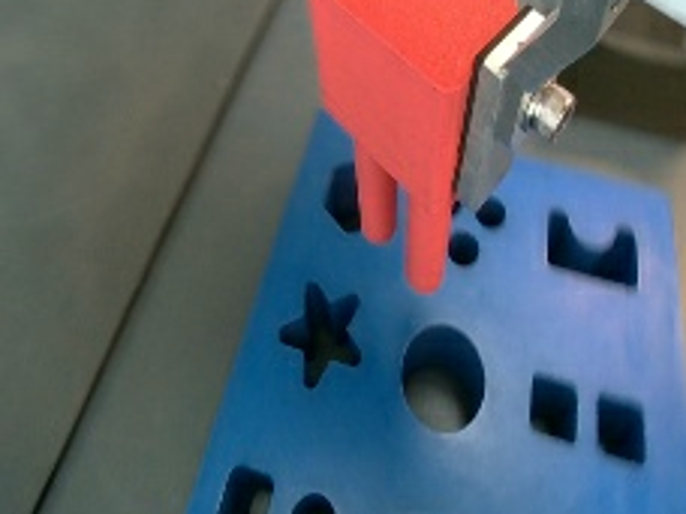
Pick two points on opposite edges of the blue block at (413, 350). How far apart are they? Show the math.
Actual span ≈ 23.1 cm
Edge pixels: (242, 350), (681, 350)
Span in pixels = 681 - 242 = 439 px
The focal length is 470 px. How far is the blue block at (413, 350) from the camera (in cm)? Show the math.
Depth = focal length × actual span / span in pixels = 470 × 23.1 / 439 = 24.7 cm
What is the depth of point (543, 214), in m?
0.282
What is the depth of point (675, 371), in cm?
24.0
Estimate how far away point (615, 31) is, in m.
0.406
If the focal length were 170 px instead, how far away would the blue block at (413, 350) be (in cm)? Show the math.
Depth = focal length × actual span / span in pixels = 170 × 23.1 / 439 = 8.9 cm
